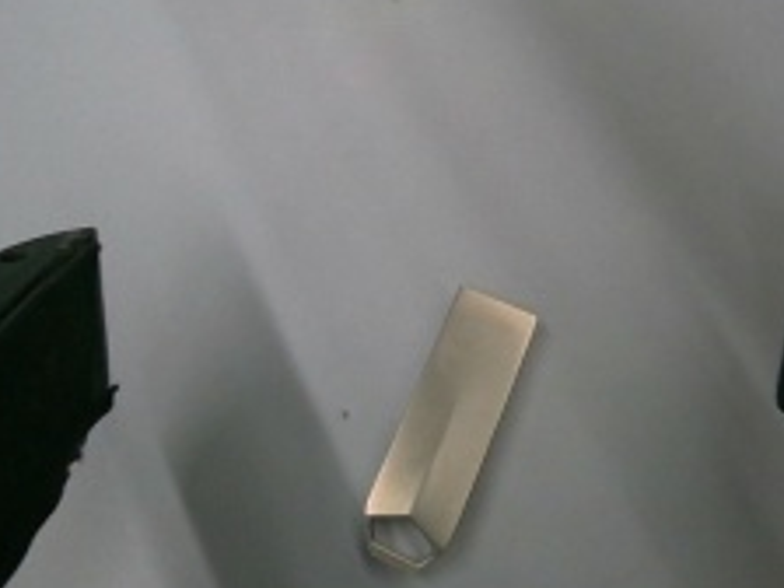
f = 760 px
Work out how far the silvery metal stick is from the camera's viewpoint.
105 mm
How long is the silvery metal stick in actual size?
38 mm
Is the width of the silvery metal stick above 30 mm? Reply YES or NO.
NO
